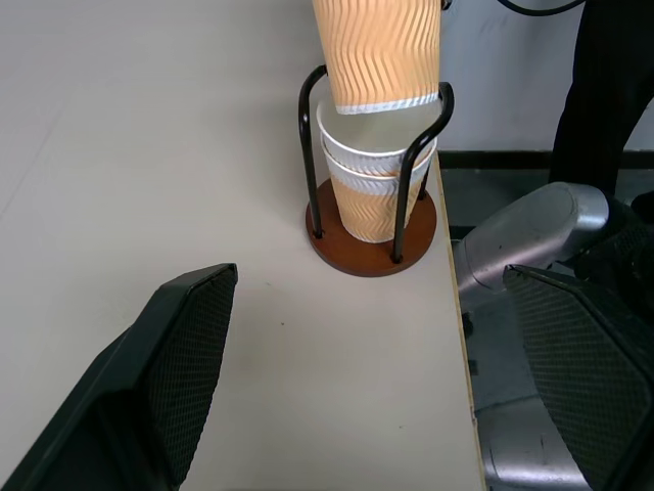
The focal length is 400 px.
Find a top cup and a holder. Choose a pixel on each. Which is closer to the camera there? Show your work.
Top cup: pixel (380, 43), depth ≈ 17.4 cm
Holder: pixel (358, 258), depth ≈ 30.4 cm
Compare the depths: 17.4 < 30.4
Answer: top cup
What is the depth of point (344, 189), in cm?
25.4
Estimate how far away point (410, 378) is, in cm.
26.6
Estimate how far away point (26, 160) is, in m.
0.394
